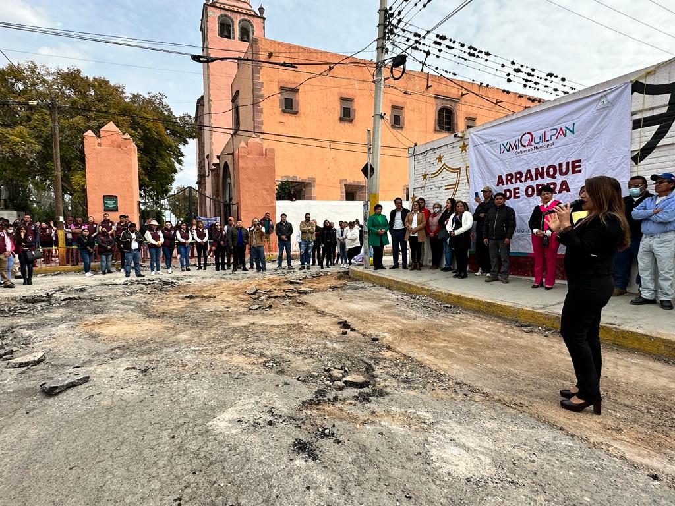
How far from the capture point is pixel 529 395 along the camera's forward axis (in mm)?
2898

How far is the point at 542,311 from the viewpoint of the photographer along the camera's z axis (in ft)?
16.3

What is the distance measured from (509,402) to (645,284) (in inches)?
147

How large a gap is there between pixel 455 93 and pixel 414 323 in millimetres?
24967

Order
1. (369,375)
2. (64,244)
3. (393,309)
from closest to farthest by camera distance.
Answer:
1. (369,375)
2. (393,309)
3. (64,244)

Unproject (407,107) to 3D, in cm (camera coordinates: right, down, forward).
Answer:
(454, -940, 2409)

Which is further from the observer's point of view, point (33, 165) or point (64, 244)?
point (33, 165)

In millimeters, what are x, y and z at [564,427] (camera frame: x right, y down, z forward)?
(1479, 1140, 2426)

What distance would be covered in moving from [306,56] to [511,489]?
22706 mm

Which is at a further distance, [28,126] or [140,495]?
[28,126]

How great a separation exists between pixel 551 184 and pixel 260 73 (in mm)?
17886

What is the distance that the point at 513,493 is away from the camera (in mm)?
1805

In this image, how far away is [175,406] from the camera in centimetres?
264

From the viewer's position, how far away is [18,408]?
2.71 meters

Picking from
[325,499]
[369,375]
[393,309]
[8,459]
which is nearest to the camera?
[325,499]

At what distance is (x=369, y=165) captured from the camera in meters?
10.1

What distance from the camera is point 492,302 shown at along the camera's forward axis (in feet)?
18.6

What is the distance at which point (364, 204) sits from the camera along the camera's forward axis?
34.2 ft

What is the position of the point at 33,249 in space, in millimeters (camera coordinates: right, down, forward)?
(-7726, -92, 9461)

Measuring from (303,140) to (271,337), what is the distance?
1865 centimetres

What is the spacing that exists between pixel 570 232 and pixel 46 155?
2700 cm

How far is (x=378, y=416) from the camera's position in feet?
8.31

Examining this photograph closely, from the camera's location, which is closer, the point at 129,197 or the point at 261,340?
the point at 261,340
